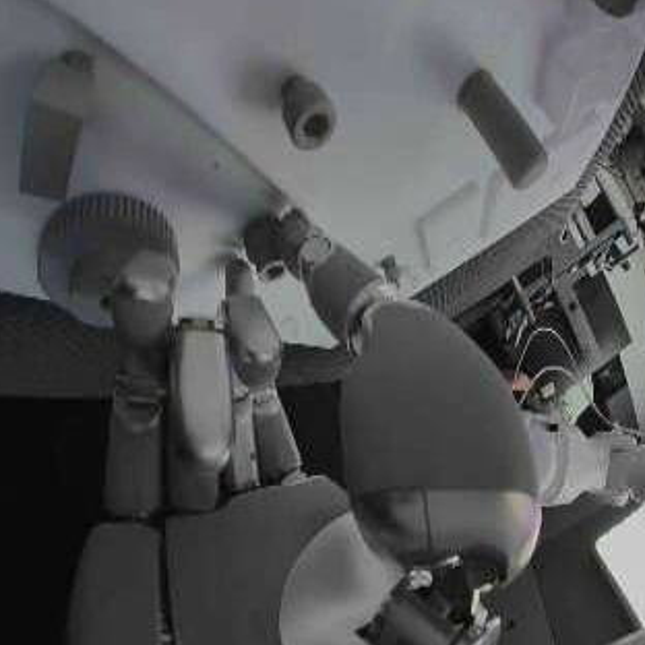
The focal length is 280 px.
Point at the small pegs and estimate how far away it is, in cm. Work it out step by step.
Pixel: (306, 110)
Endpoints: (308, 79), (308, 149)
Size in pixels = 149 − 79 = 70 px
Actual size ≈ 1.6 cm
Depth = focal length × actual size / size in pixels = 280 × 1.6 / 70 = 6.4 cm
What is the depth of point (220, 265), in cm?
14.8
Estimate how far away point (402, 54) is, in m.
0.069
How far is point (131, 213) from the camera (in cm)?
8.8
